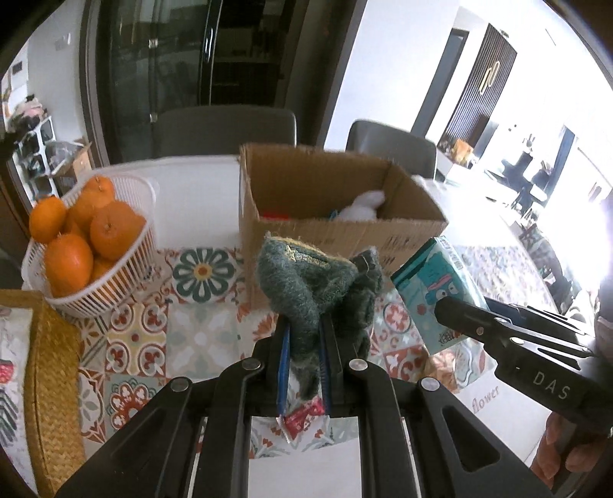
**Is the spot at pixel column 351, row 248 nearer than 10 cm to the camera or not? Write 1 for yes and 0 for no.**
0

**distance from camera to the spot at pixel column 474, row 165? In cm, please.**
221.1 cm

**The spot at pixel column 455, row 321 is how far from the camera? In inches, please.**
4.5 in

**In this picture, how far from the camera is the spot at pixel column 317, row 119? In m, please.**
1.322 m

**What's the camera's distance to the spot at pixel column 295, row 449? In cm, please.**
19.9 cm

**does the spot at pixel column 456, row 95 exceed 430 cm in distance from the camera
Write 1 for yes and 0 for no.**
0

